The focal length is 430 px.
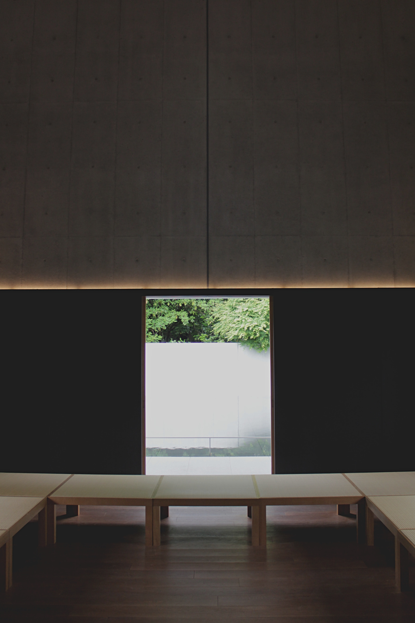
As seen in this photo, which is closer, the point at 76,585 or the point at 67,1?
the point at 76,585

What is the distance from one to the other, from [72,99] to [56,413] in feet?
12.9

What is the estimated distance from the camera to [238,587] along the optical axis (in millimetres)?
3057

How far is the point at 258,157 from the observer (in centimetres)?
534

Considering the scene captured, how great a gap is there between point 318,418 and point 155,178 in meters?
3.55

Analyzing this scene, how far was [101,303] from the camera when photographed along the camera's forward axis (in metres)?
5.22

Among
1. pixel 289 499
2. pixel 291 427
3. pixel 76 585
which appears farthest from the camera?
pixel 291 427

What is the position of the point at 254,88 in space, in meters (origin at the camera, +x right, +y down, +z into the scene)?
(0.60, -2.83, 5.40)

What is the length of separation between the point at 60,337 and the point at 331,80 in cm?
470

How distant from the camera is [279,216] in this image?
529 cm

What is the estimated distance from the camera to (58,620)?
2.71 metres

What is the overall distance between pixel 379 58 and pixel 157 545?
614 centimetres

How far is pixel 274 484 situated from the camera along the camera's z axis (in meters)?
4.04

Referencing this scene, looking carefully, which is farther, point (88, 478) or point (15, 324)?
point (15, 324)

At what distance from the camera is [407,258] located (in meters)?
5.30

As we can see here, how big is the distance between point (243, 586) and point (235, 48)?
19.1 ft

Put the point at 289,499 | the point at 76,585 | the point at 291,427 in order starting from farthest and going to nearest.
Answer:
the point at 291,427 → the point at 289,499 → the point at 76,585

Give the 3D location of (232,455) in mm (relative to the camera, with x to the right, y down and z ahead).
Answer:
(341, 1935, 5723)

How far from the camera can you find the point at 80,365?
5.19 metres

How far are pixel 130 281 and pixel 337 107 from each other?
11.3ft

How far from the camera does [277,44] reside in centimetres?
542

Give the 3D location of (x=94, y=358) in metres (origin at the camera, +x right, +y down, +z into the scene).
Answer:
(-1.38, 0.57, 5.19)

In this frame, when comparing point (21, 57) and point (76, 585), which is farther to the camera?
point (21, 57)
